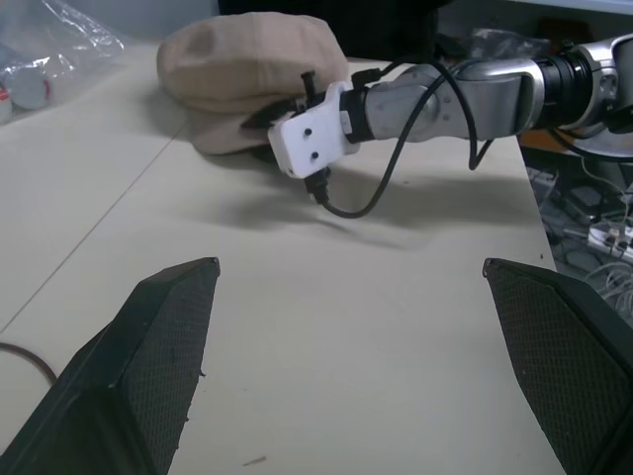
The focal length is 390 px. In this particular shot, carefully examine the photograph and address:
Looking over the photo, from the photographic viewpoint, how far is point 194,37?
40.7 centimetres

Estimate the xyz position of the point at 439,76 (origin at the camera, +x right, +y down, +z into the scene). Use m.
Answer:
(0.091, -0.121, 0.288)

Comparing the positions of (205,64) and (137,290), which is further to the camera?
(205,64)

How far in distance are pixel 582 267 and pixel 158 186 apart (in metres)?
1.256

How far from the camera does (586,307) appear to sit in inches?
2.61

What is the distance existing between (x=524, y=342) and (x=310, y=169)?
0.245 meters

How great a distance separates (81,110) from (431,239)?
44.8 cm

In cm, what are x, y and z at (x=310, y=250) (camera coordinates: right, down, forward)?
(-0.6, 0.9, 32.6)

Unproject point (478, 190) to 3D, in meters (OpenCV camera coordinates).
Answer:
(0.162, -0.049, 0.391)

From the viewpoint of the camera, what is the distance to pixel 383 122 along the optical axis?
314 mm

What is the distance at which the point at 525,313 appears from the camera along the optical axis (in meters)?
0.081

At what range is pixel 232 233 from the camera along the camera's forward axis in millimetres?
338

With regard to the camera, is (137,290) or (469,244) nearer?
(137,290)

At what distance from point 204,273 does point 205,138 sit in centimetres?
35.5

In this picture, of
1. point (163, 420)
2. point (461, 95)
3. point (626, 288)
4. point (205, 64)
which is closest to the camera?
point (163, 420)

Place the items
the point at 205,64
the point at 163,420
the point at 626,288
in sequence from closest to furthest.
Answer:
the point at 163,420, the point at 205,64, the point at 626,288

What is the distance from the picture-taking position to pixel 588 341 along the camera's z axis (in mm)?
64

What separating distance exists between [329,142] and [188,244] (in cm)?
14.5

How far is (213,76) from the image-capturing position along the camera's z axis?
403 mm

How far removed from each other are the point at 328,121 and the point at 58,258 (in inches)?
9.57

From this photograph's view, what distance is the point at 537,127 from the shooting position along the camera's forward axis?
31.5 centimetres

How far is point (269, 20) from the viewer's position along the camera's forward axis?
414 mm

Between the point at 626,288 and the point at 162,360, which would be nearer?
the point at 162,360
